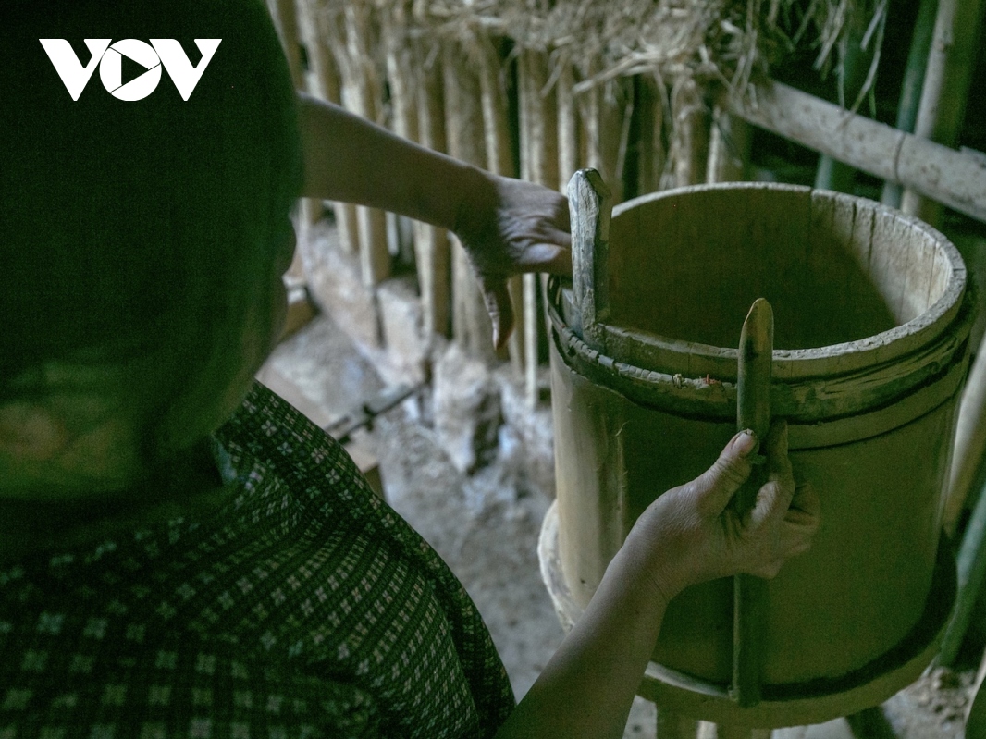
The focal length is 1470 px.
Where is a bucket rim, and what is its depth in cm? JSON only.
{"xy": [784, 359], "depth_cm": 101.5}
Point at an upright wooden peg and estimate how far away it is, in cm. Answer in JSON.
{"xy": [745, 498], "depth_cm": 103.8}
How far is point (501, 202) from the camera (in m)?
1.260
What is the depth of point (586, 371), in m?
1.093
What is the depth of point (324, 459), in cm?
109.8
